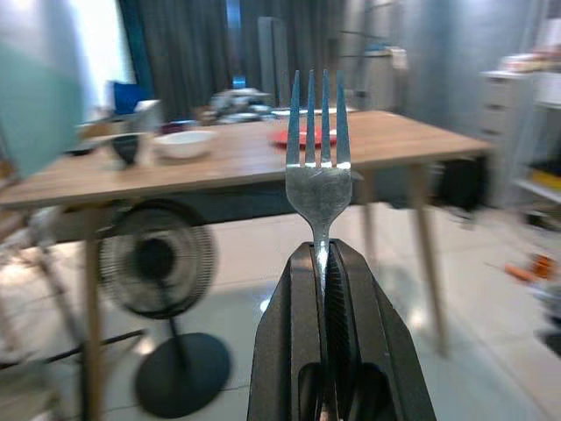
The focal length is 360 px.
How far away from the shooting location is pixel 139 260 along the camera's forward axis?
911 millimetres

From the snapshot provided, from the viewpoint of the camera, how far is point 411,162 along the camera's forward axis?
82.7 centimetres

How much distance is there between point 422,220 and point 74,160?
37.58 inches

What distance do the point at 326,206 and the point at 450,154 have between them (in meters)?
0.835

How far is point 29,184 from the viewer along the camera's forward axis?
2.689ft

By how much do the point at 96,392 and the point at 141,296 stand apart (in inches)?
11.05

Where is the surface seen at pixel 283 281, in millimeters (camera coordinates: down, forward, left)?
(18, 85, -1)

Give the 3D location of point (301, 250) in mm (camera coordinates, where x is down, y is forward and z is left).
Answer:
(12, 96, -6)

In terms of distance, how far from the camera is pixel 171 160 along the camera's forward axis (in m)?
0.897

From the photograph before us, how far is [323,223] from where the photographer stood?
0.115 meters

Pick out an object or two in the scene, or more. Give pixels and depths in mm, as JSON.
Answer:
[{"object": "fork", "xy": [318, 167], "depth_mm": 119}]

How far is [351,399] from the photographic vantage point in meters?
0.069

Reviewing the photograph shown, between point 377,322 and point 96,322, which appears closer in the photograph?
point 377,322

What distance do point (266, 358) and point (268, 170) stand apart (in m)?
0.730

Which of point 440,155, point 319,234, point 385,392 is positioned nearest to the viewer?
point 385,392

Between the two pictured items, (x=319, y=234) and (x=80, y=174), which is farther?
(x=80, y=174)

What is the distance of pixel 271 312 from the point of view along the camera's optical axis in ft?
0.255

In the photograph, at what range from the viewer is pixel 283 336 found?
0.233ft
